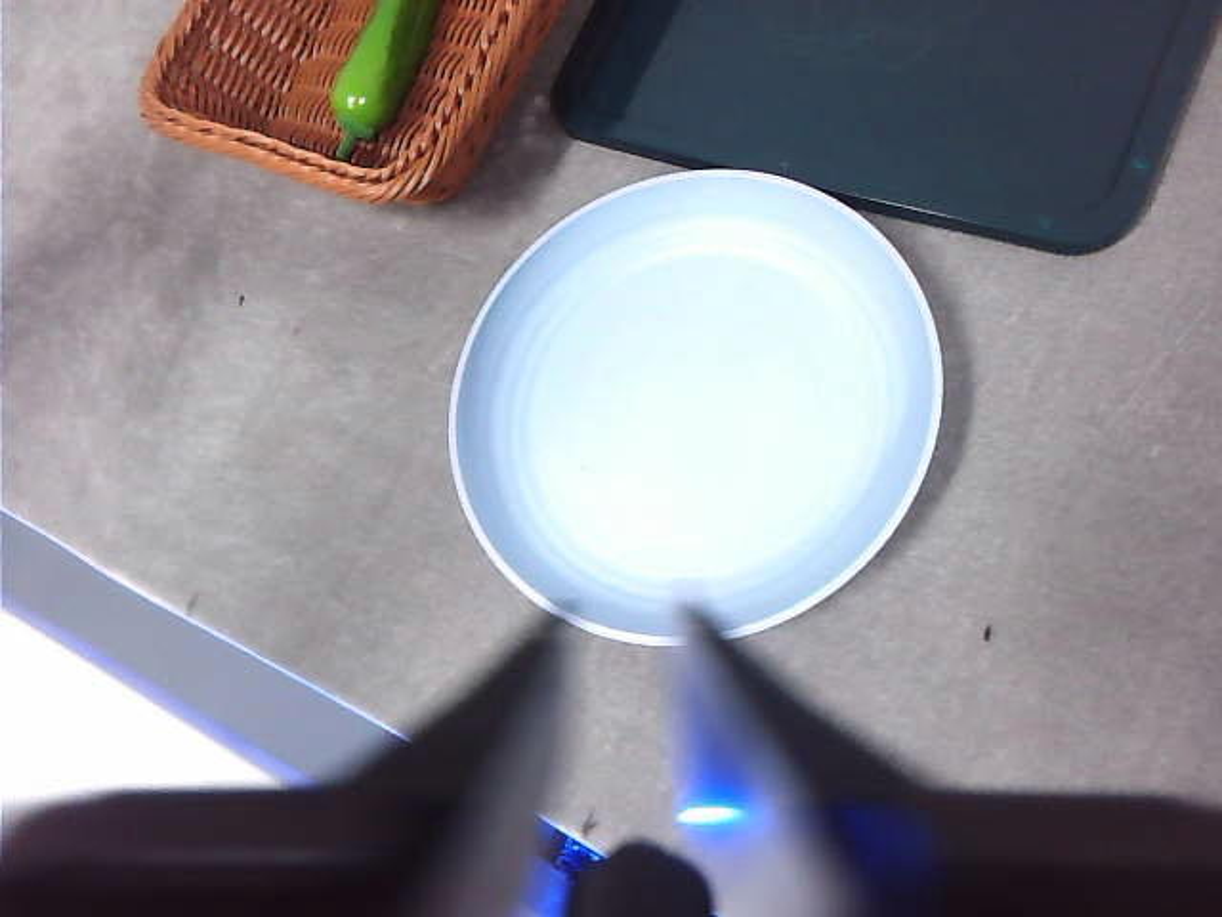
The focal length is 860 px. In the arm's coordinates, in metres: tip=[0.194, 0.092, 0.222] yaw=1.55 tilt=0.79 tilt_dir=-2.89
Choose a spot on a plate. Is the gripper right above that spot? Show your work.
Plate: at (697, 392)
Going straight down, the gripper lands at: (778, 748)
Offset right in the image ≈ -0.025 m
Offset up in the image ≈ 0.143 m
Image right, in the arm's axes = (cos(yaw), sin(yaw)) = (cos(1.55), sin(1.55)) = (0.021, 1.000)
Image up, in the arm's axes = (-sin(yaw), cos(yaw)) = (-1.000, 0.021)
Move = offset right × image right + offset up × image up = -0.025 × (0.021, 1.000) + 0.143 × (-1.000, 0.021) = (-0.144, -0.022) m
Target = tip + move = (0.194, 0.092) + (-0.144, -0.022) = (0.050, 0.070) m
Distance to move = √((-0.144)² + (-0.022)²) = 0.146 m
Lined up (within 0.02 m)? 0.146 ≥ 0.02, so no
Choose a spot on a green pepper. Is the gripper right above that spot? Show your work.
Green pepper: at (371, 86)
Going straight down, the gripper lands at: (778, 748)
Offset right in the image ≈ -0.176 m
Offset up in the image ≈ 0.307 m
Image right, in the arm's axes = (cos(yaw), sin(yaw)) = (cos(1.55), sin(1.55)) = (0.021, 1.000)
Image up, in the arm's axes = (-sin(yaw), cos(yaw)) = (-1.000, 0.021)
Move = offset right × image right + offset up × image up = -0.176 × (0.021, 1.000) + 0.307 × (-1.000, 0.021) = (-0.311, -0.170) m
Target = tip + move = (0.194, 0.092) + (-0.311, -0.170) = (-0.117, -0.078) m
Distance to move = √((-0.311)² + (-0.170)²) = 0.354 m
Lined up (within 0.02 m)? 0.354 ≥ 0.02, so no
